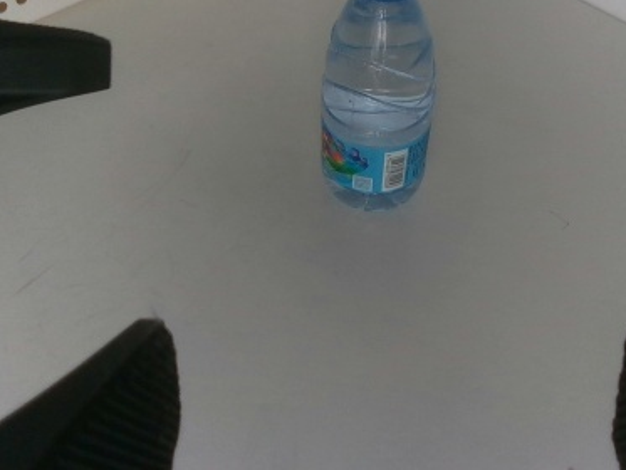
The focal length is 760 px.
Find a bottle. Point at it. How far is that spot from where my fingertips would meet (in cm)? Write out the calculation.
Where the fingertips would meet: pixel (404, 369), depth ≈ 11.9 cm
Bottle: pixel (380, 84), depth ≈ 39.8 cm
Forward = object depth - fingertip depth = 39.8 - 11.9 = 27.9 cm
Right of the fingertips ≈ 0.3 cm
Down from the fingertips ≈ -7.5 cm
Distance = √(forward² + right² + down²) = √(27.9² + 0.3² + (-7.5)²) = 28.9 cm
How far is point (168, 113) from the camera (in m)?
0.535
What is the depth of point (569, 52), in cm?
60.4
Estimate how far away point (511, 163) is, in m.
0.518
